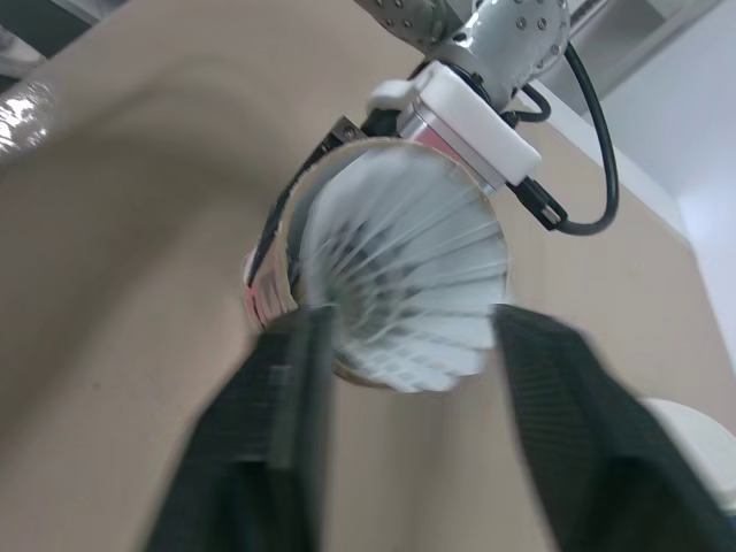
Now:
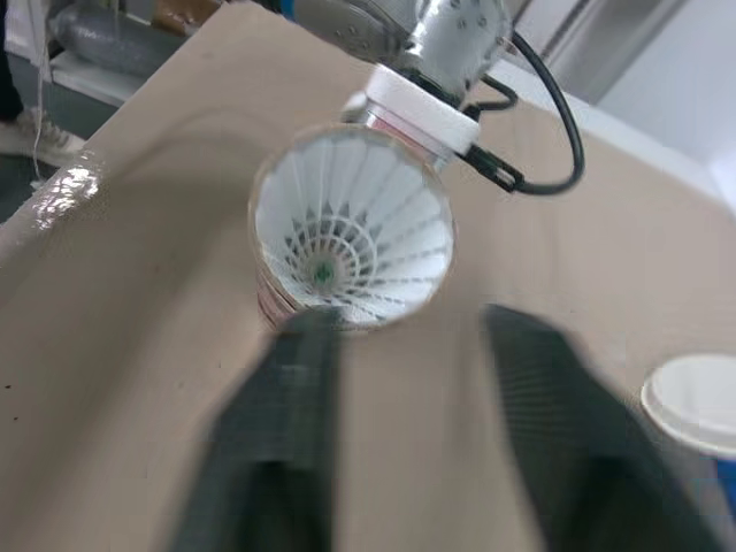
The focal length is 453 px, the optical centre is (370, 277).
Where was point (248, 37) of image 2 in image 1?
out of view
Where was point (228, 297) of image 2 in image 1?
[190, 286]
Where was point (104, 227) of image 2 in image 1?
[49, 181]
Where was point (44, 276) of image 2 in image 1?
out of view
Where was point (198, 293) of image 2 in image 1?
[156, 278]
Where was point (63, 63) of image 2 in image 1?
out of view
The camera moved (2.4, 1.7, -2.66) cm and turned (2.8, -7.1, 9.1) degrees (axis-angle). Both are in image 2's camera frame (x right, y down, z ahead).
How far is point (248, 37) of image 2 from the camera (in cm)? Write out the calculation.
Same point in image 1: out of view, so can't triangulate
Estimated depth ≈ 41.9 cm
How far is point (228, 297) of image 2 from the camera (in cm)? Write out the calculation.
Same point in image 1: (190, 286)
Lens distortion: small
With the camera's turn undone = (190, 286) rotated by (-2.8, 7.1, -9.1) degrees = (257, 330)
Parallax in y = 330 - 297 = 33 px
Pixels from centre = 330 - 277 = 53 px
Depth = (focal length * move down - pixels from centre * move ahead) / parallax = (453 * 1.7 - 53 * (-2.66)) / 33 = (770.1 - (-140.98)) / 33 = 911.08 / 33 = 27.6 cm
